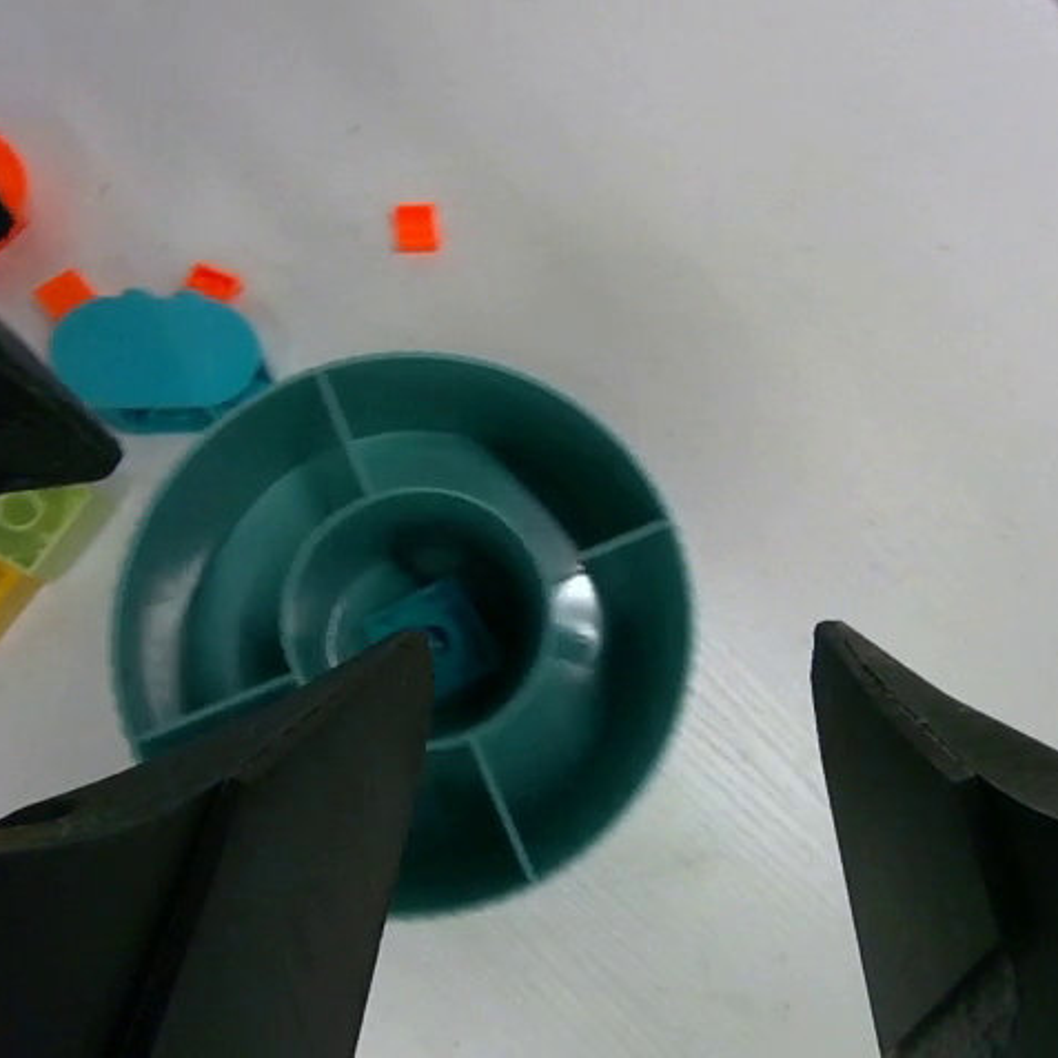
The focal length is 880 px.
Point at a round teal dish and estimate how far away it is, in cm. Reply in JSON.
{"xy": [433, 493], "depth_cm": 20.8}
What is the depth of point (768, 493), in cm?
36.2
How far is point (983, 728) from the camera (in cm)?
9.6
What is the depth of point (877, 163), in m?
0.405
